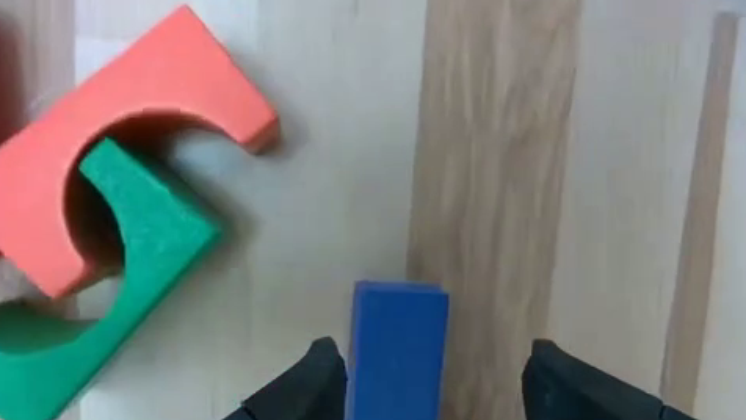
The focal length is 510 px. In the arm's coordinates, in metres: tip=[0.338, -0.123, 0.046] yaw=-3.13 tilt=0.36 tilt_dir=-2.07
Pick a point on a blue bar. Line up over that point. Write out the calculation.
Blue bar: at (394, 403)
Going straight down, the gripper lands at: (407, 347)
Gap right in the picture ≈ -0.003 m
Gap up in the picture ≈ -0.015 m
Picture right, in the arm's axes = (cos(yaw), sin(yaw)) = (cos(-3.13), sin(-3.13)) = (-1.000, -0.012)
Picture up, in the arm's axes = (-sin(yaw), cos(yaw)) = (0.012, -1.000)
Move = gap right × picture right + gap up × picture up = -0.003 × (-1.000, -0.012) + (-0.015) × (0.012, -1.000) = (0.003, 0.015) m
Goal = tip + move = (0.338, -0.123) + (0.003, 0.015) = (0.341, -0.108) m
Distance to move = √(0.003² + 0.015²) = 0.015 m
Lined up already (within 0.02 m)? 0.015 < 0.02, so yes
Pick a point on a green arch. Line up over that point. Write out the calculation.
Green arch: at (159, 246)
Going straight down, the gripper lands at: (407, 347)
Gap right in the picture ≈ -0.057 m
Gap up in the picture ≈ 0.026 m
Picture right, in the arm's axes = (cos(yaw), sin(yaw)) = (cos(-3.13), sin(-3.13)) = (-1.000, -0.012)
Picture up, in the arm's axes = (-sin(yaw), cos(yaw)) = (0.012, -1.000)
Move = gap right × picture right + gap up × picture up = -0.057 × (-1.000, -0.012) + 0.026 × (0.012, -1.000) = (0.057, -0.025) m
Goal = tip + move = (0.338, -0.123) + (0.057, -0.025) = (0.395, -0.148) m
Distance to move = √(0.057² + (-0.025)²) = 0.062 m
Lined up already (within 0.02 m)? 0.062 ≥ 0.02, so no
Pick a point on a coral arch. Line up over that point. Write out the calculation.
Coral arch: at (115, 97)
Going straight down, the gripper lands at: (407, 347)
Gap right in the picture ≈ -0.064 m
Gap up in the picture ≈ 0.056 m
Picture right, in the arm's axes = (cos(yaw), sin(yaw)) = (cos(-3.13), sin(-3.13)) = (-1.000, -0.012)
Picture up, in the arm's axes = (-sin(yaw), cos(yaw)) = (0.012, -1.000)
Move = gap right × picture right + gap up × picture up = -0.064 × (-1.000, -0.012) + 0.056 × (0.012, -1.000) = (0.065, -0.055) m
Goal = tip + move = (0.338, -0.123) + (0.065, -0.055) = (0.403, -0.178) m
Distance to move = √(0.065² + (-0.055)²) = 0.085 m
Lined up already (within 0.02 m)? 0.085 ≥ 0.02, so no
